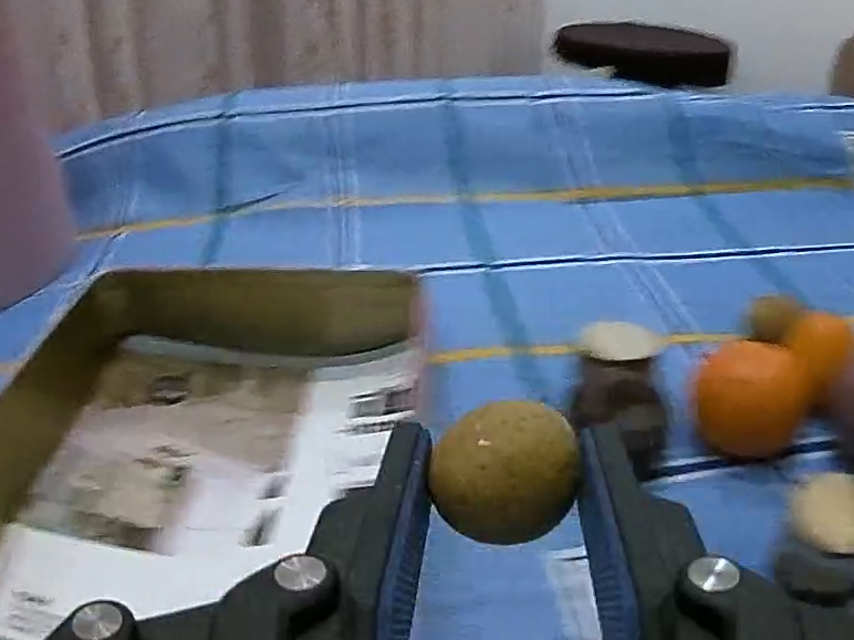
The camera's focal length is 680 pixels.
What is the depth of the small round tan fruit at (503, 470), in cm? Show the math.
Real size ≈ 2.4 cm
Edge pixels: (503, 401), (503, 544)
Apparent size = 544 - 401 = 143 px
Distance from the camera = focal length * real size / apparent size = 680 * 2.4 / 143 = 11.4 cm
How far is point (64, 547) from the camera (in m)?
0.18
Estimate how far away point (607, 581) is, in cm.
8.5
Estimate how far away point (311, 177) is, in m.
0.43
